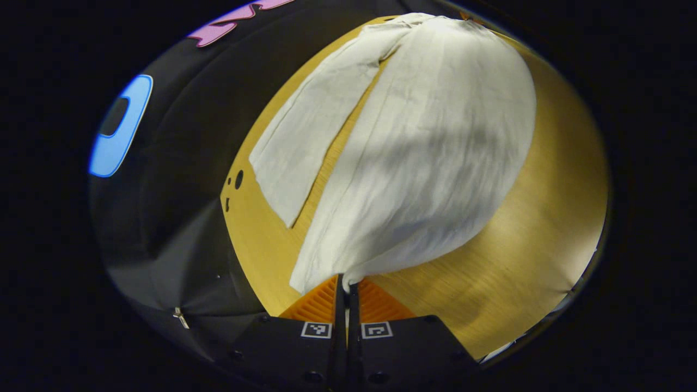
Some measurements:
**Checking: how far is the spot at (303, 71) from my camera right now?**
35.3 centimetres

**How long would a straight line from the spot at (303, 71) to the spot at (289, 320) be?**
56.7 centimetres

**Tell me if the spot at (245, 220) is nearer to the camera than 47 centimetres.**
Yes

